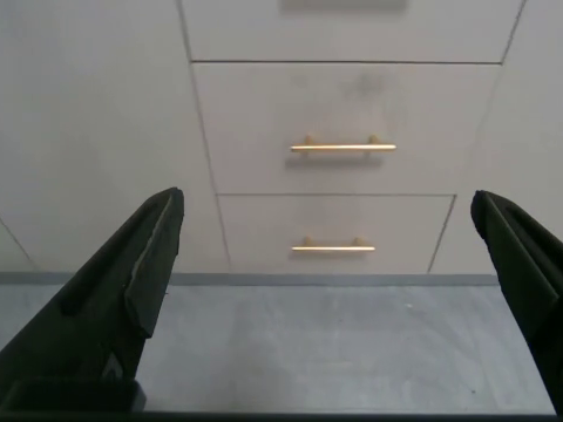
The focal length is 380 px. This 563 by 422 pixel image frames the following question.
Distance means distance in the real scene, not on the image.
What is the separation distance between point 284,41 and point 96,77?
252 mm

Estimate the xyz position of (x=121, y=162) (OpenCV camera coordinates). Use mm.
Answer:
(-249, -76, 613)

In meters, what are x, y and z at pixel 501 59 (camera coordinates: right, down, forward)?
(0.280, -0.193, 0.470)

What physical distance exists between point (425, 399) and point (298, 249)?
1.221ft

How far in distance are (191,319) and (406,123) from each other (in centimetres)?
56.5

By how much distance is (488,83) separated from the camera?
494mm

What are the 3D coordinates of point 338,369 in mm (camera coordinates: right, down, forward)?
(112, 311, 744)

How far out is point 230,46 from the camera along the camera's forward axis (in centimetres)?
47.4

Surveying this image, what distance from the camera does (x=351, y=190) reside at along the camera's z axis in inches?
24.80

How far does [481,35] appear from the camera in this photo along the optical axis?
17.70 inches

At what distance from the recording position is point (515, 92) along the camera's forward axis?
50.0 centimetres

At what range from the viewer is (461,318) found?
0.802 m

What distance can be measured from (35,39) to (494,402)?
93.5cm

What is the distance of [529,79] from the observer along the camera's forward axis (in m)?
0.487

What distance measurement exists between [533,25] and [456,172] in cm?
22.8

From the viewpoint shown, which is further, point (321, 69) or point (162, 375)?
point (162, 375)

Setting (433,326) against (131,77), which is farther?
(433,326)

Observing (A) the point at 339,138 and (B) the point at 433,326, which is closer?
(A) the point at 339,138

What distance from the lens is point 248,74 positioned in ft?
1.636

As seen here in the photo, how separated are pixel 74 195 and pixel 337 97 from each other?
47.1 centimetres

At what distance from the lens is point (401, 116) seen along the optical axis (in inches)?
20.92
